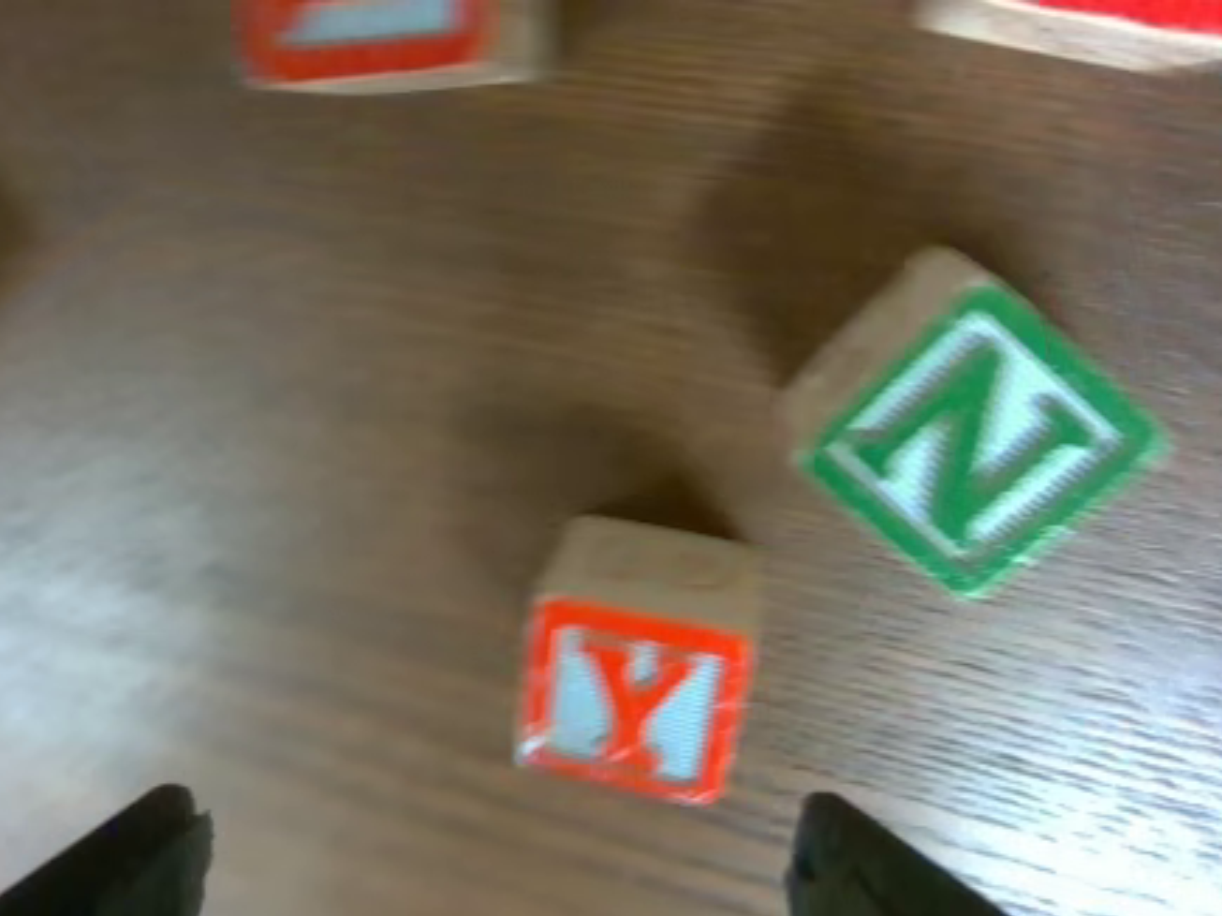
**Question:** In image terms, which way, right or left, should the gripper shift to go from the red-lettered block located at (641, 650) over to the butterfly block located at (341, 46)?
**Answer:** Left.

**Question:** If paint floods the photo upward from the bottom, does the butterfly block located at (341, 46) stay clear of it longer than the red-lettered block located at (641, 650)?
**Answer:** Yes.

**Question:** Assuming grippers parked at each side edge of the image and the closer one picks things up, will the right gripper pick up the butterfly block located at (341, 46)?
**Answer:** No.

